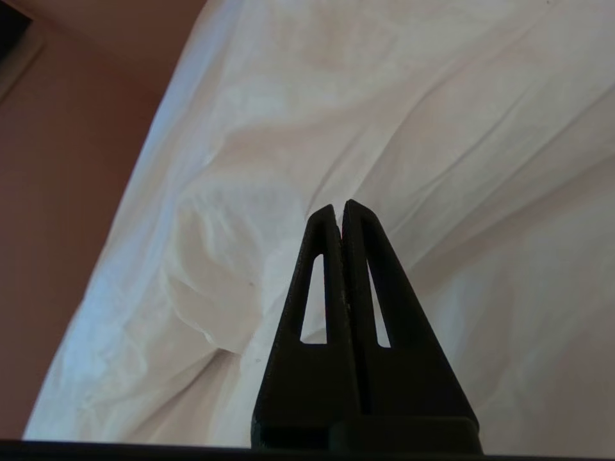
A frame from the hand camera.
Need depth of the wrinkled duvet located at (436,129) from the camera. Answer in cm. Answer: 14.8 centimeters
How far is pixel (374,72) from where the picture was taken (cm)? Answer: 17.4 centimeters
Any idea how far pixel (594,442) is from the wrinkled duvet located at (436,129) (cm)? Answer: 10.8 centimeters
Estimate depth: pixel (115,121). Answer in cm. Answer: 209.0 centimeters
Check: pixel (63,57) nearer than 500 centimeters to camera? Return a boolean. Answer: true
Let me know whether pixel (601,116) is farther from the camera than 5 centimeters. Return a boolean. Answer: true
